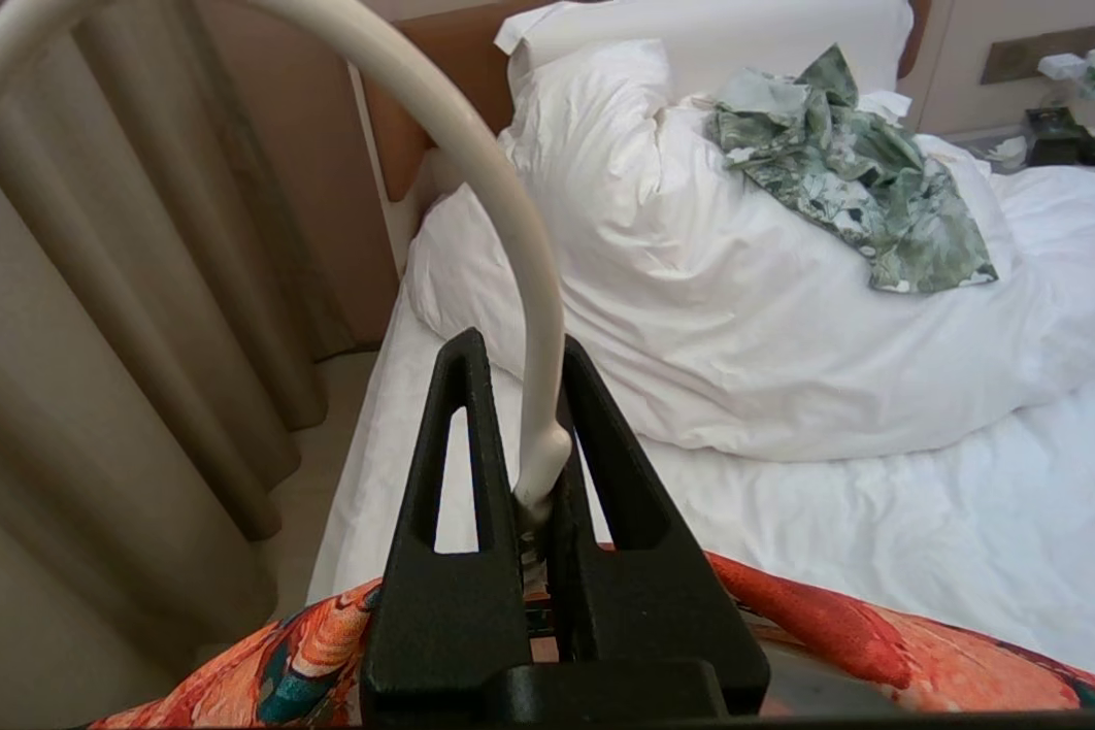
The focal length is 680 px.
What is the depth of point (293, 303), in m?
2.19
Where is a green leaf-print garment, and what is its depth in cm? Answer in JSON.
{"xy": [826, 156], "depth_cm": 88.0}
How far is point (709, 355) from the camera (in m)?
0.94
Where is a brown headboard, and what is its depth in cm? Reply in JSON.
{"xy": [451, 34], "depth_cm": 143.5}
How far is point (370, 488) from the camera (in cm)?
106.0
